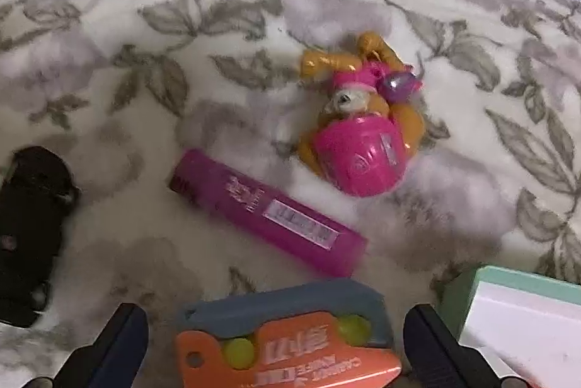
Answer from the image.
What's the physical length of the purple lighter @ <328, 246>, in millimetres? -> Around 78 millimetres, longest side.
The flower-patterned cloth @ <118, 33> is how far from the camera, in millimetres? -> 184 millimetres or so.
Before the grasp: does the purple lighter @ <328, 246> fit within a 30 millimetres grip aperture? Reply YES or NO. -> YES
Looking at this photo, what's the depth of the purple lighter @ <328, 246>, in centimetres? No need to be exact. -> It's 13 centimetres away.
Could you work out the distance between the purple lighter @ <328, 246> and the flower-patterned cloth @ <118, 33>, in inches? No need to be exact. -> Approximately 6 inches.
